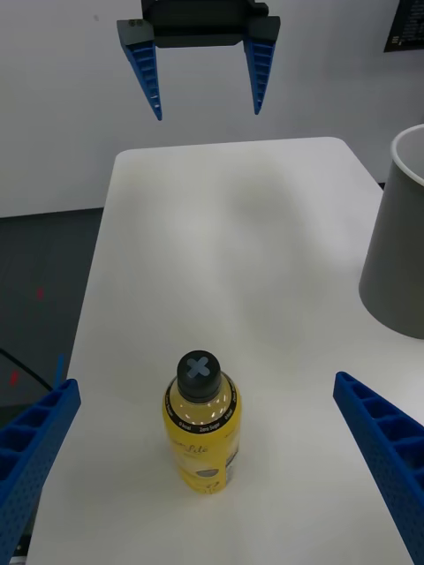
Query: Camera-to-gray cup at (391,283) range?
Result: 17.9 inches
